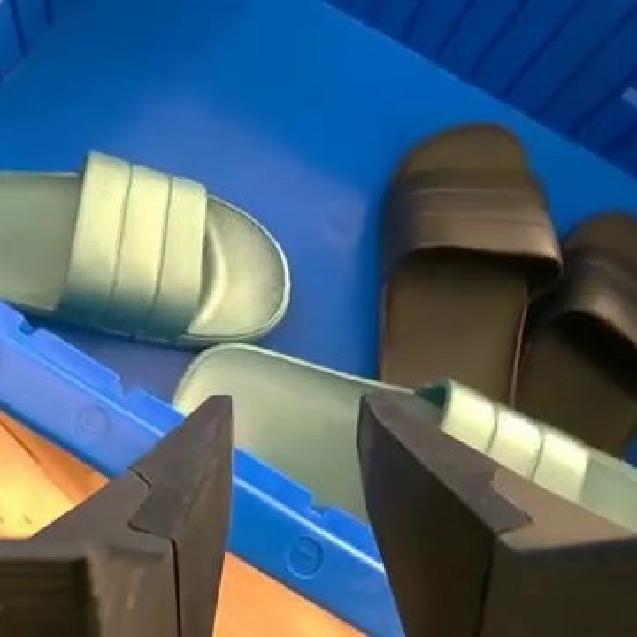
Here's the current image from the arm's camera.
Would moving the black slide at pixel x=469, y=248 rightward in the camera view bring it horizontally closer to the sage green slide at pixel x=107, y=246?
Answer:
No
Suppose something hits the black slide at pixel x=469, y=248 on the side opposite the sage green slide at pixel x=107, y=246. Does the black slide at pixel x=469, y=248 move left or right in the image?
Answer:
Left
